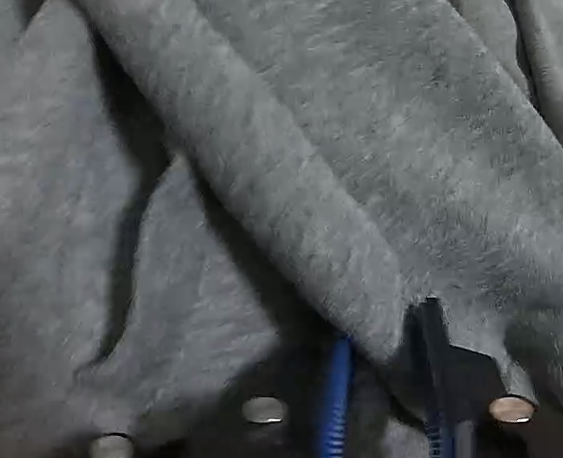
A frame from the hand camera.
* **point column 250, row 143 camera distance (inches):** 4
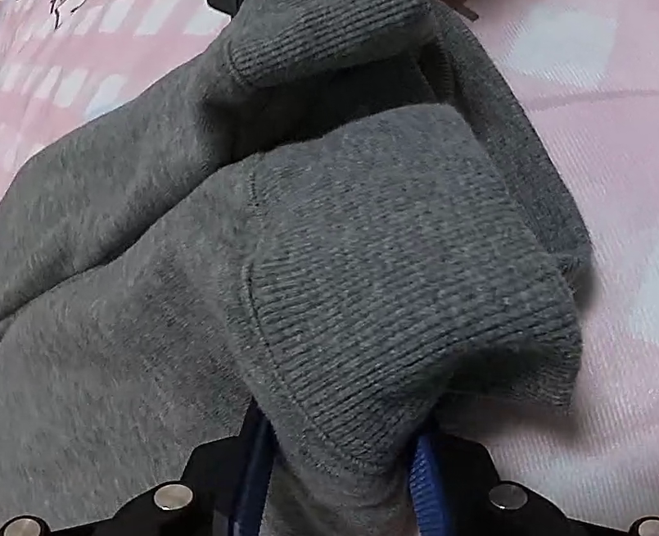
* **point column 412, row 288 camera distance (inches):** 3
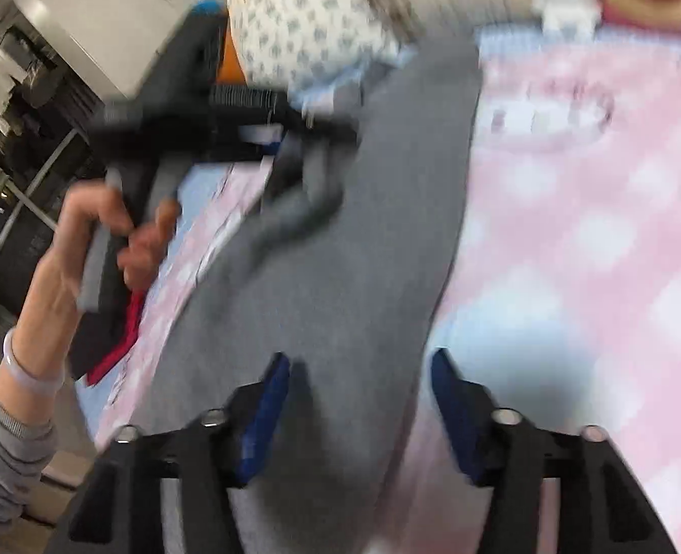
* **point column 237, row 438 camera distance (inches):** 3
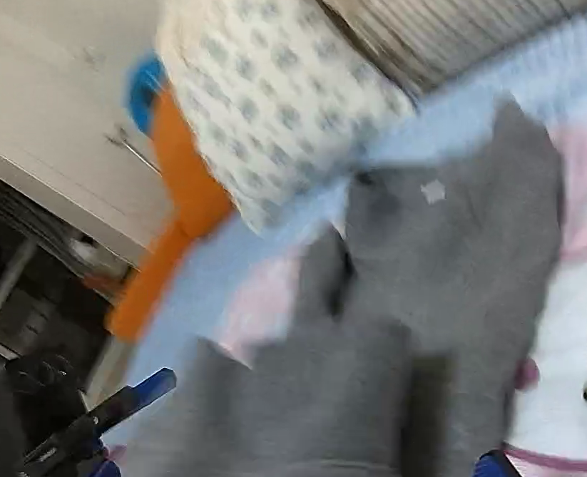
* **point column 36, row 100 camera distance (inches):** 61
